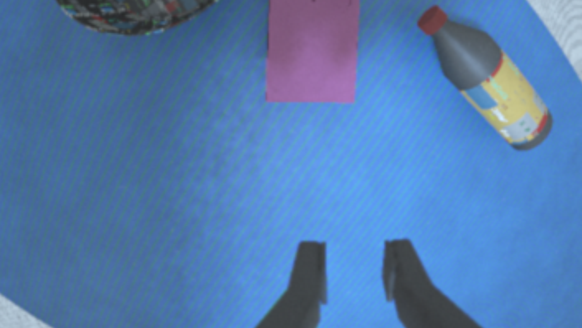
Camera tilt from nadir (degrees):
19
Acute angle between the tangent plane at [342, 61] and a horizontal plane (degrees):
0
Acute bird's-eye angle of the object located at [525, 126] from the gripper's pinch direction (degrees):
38
